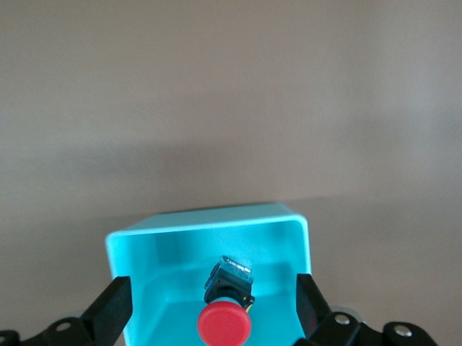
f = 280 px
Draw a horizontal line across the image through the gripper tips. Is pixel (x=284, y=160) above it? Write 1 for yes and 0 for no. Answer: 1
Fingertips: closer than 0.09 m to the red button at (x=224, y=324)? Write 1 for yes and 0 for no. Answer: 1
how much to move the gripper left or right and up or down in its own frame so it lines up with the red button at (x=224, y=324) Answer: right by 0.004 m, down by 0.046 m
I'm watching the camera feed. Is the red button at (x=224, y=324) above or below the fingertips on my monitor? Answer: below
